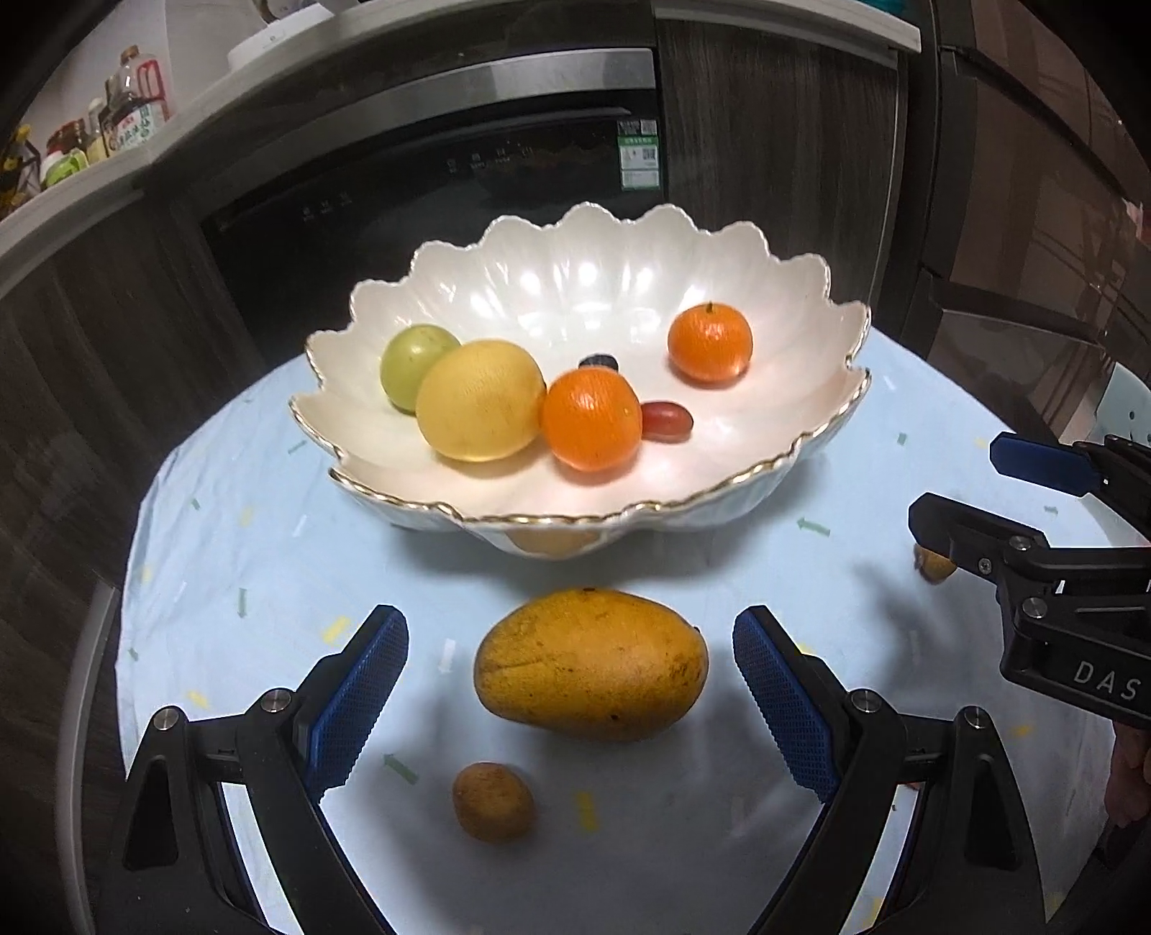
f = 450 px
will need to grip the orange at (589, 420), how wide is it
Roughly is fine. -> 4 cm
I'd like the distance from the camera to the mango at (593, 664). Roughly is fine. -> 12 cm
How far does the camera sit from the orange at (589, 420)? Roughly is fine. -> 17 cm
